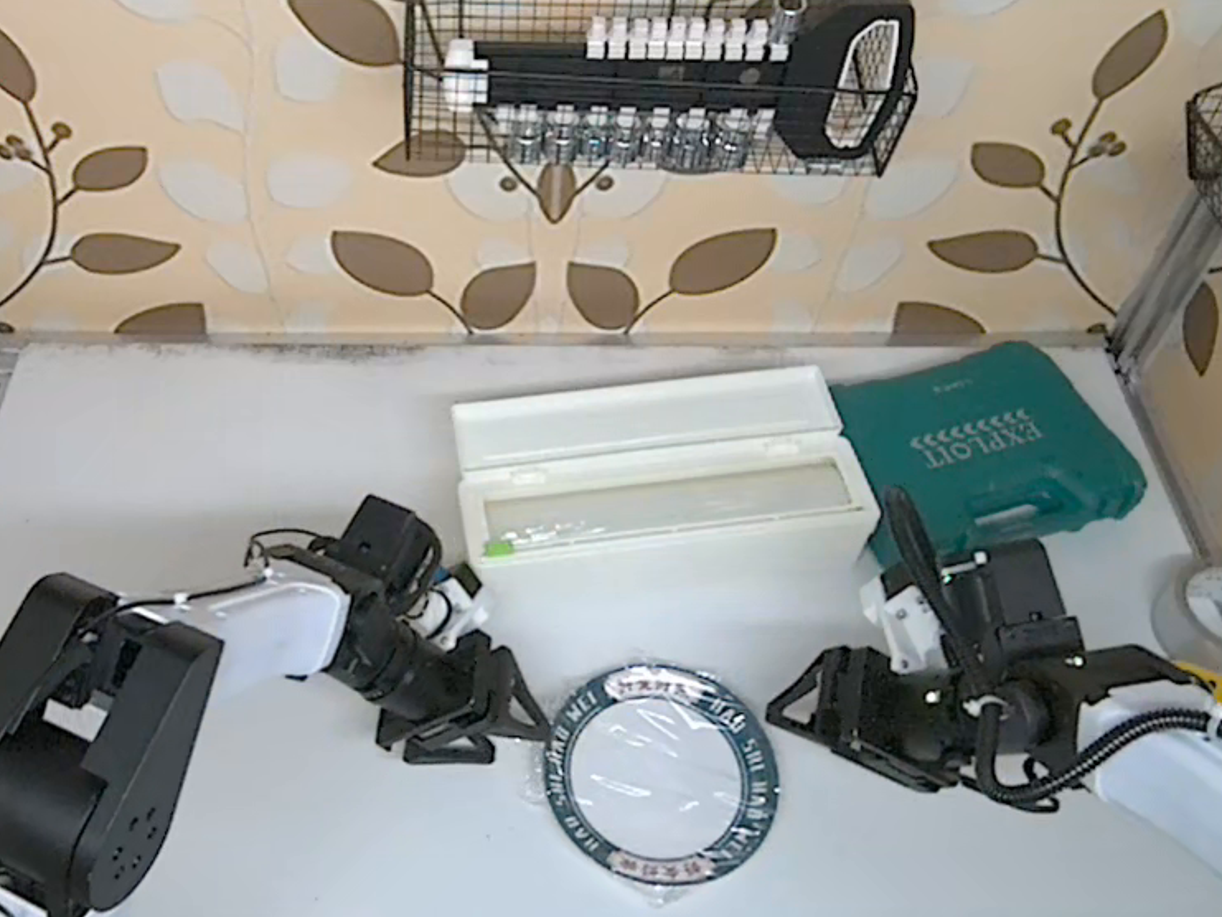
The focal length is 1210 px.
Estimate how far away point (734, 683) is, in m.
0.971
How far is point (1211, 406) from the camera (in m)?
1.182
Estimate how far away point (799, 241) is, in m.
1.182
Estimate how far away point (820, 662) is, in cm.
82.3
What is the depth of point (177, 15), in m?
0.999
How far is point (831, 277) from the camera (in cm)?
121.2
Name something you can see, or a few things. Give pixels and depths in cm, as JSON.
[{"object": "black socket set holder", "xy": [831, 76], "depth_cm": 85.5}]
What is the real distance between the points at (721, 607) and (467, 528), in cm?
22.2
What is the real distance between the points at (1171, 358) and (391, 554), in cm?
86.2
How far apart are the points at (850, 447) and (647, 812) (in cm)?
36.2
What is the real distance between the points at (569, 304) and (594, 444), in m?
0.241
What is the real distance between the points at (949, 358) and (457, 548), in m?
0.541
